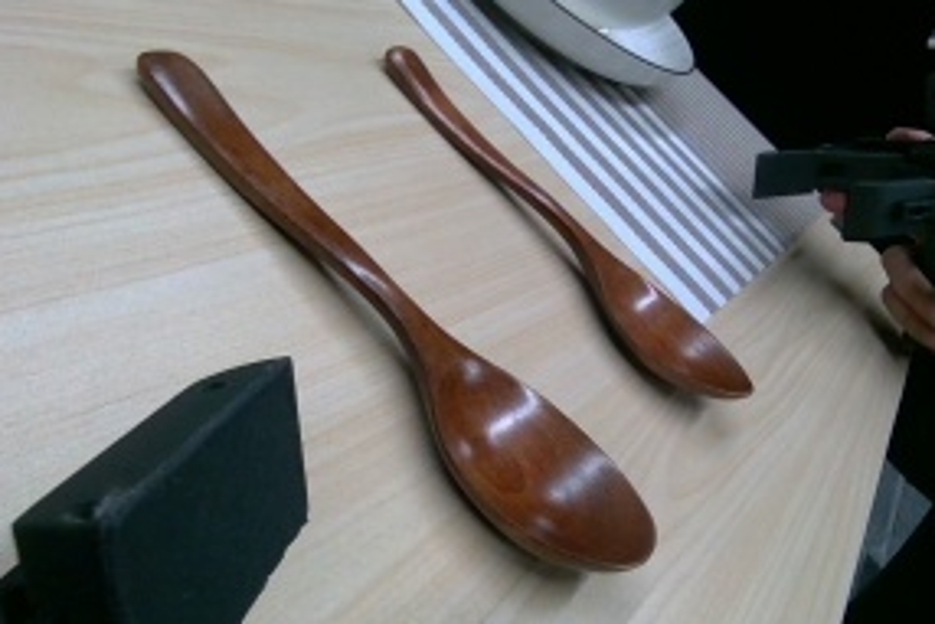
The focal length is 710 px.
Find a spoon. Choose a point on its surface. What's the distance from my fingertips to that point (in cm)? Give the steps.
Where the fingertips would meet: pixel (623, 387), depth ≈ 11.4 cm
Spoon: pixel (541, 478), depth ≈ 16.6 cm
Ahead = object depth − fingertip depth = 16.6 − 11.4 = 5.2 cm
Right of the fingertips ≈ -1.5 cm
Down from the fingertips ≈ 2.5 cm
Straight-line distance = √(ahead² + right² + down²) = √(5.2² + (-1.5)² + 2.5²) = 6.0 cm
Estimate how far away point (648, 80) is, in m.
0.387
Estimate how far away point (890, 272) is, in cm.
39.0
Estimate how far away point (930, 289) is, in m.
0.379
